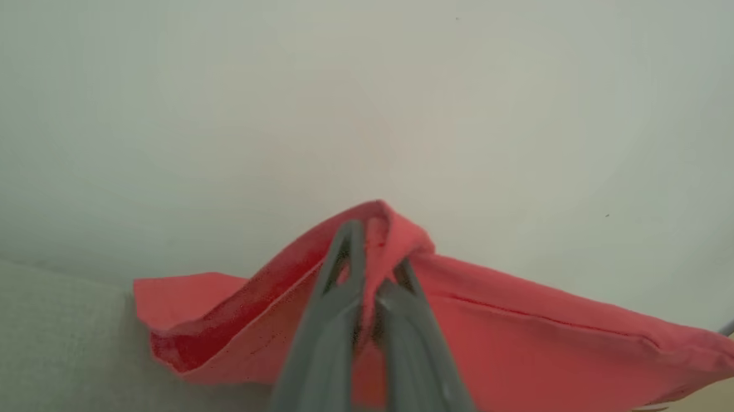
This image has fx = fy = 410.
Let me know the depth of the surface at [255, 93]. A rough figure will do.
31 centimetres
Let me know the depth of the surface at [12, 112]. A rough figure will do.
25 centimetres
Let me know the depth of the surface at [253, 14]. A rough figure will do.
28 centimetres
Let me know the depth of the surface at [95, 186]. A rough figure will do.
30 centimetres
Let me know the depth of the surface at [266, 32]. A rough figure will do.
29 centimetres
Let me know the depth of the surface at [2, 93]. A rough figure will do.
25 centimetres
